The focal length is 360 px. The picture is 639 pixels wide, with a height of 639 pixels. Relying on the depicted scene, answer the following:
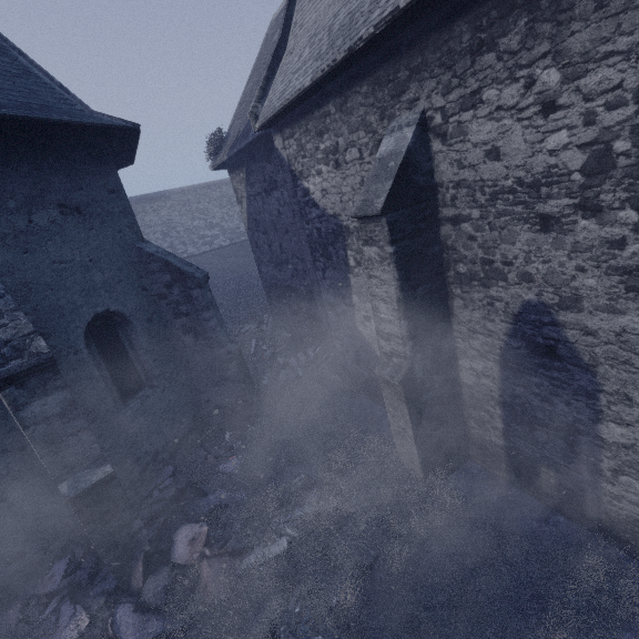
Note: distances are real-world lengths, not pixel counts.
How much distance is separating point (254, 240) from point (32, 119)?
885 centimetres

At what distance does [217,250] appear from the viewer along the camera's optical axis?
32712 mm

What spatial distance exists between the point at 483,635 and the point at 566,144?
5.25m

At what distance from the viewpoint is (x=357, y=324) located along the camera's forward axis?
824 centimetres

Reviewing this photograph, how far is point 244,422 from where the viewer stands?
9033 millimetres

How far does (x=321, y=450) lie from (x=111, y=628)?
3.99 meters

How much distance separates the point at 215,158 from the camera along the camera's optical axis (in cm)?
1346

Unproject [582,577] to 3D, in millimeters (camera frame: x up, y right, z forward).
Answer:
(-2917, 2989, 4002)

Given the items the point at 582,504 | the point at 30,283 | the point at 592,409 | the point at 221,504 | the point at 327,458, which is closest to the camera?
the point at 592,409

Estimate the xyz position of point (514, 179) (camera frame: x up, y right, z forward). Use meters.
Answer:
(1.60, 2.22, 3.92)

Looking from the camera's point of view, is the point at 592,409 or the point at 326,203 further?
the point at 326,203

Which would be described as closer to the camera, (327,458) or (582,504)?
(582,504)

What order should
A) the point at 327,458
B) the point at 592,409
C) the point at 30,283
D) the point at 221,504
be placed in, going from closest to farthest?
the point at 592,409, the point at 30,283, the point at 221,504, the point at 327,458

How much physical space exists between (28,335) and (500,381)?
261 inches

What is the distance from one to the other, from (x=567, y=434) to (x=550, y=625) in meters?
2.08

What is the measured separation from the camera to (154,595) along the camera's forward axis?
5213 millimetres

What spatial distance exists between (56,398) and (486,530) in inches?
244

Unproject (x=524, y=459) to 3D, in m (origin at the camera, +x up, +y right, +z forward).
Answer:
(-2.14, 3.14, 5.39)

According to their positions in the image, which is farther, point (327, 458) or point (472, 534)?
point (327, 458)

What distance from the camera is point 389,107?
5058 millimetres

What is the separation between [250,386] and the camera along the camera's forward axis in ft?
29.5

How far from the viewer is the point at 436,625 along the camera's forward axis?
165 inches

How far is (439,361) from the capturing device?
568cm
